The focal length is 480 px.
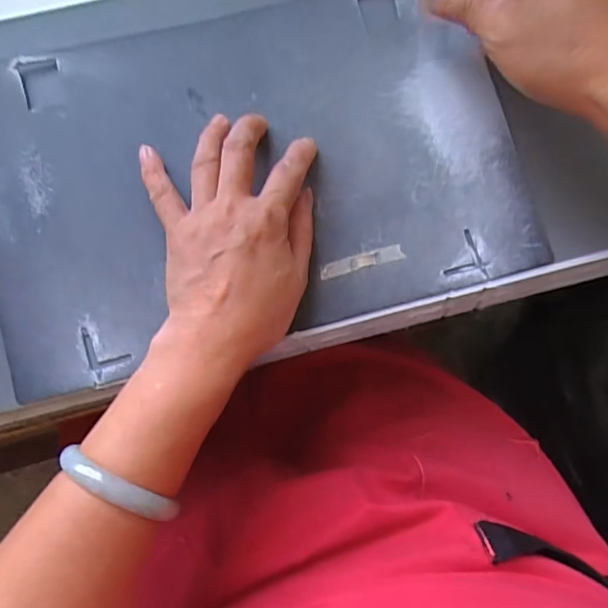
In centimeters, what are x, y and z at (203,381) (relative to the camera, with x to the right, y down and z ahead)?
(-5.4, 4.2, 25.4)

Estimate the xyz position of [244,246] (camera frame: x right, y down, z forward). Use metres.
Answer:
(-0.033, -0.031, 0.267)

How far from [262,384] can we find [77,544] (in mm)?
246

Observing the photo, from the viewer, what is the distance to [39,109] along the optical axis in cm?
32.2

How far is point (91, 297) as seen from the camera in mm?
302

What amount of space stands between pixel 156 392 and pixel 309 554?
6.07 inches

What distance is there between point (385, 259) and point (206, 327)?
0.423ft

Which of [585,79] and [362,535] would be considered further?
[362,535]

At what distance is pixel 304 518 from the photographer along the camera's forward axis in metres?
0.329

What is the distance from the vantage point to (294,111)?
33.5 cm

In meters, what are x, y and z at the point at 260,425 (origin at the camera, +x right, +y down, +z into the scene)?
(-0.040, 0.111, 0.431)

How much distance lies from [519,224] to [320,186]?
13.5 cm

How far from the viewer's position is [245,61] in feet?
1.118

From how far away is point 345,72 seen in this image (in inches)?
13.51

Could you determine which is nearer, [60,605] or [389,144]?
[60,605]

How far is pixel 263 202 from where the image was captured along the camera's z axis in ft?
0.907

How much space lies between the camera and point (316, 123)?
0.335 m

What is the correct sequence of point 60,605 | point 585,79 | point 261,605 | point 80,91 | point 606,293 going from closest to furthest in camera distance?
point 60,605 < point 585,79 < point 261,605 < point 80,91 < point 606,293

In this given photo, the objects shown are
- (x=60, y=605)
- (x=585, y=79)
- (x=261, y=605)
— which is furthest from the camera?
(x=261, y=605)

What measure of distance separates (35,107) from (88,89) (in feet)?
0.122

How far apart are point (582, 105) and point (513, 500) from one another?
26.2 cm

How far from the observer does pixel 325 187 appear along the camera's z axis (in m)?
0.329

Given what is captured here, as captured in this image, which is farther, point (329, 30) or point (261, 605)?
point (329, 30)
